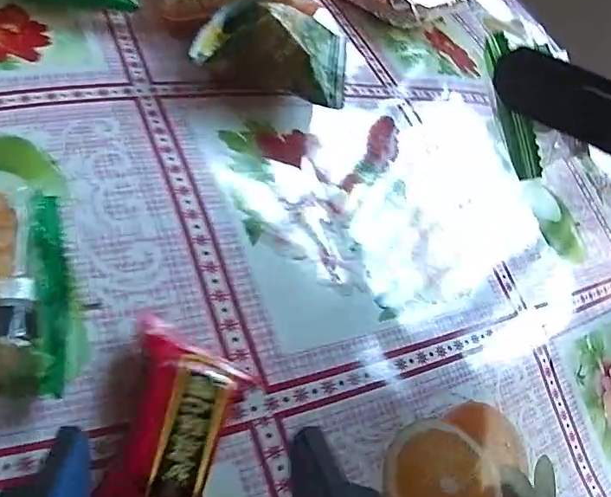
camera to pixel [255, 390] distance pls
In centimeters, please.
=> 13.8 centimeters.
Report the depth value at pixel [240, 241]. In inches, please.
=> Its depth is about 6.4 inches.
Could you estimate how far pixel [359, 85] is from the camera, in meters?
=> Roughly 0.239 meters from the viewpoint.
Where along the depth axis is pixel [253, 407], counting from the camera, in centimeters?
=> Around 13.5 centimeters.
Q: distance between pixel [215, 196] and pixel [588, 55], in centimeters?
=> They're about 107.7 centimeters apart.
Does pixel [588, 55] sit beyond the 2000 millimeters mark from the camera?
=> no
